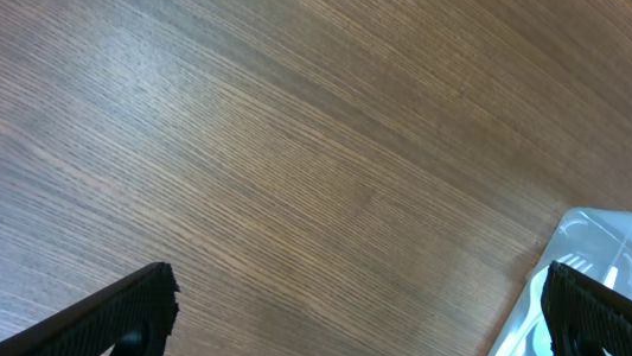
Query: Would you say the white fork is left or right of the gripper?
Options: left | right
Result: right
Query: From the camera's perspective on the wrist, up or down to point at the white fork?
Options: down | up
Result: down
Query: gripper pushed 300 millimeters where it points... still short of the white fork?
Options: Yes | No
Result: No
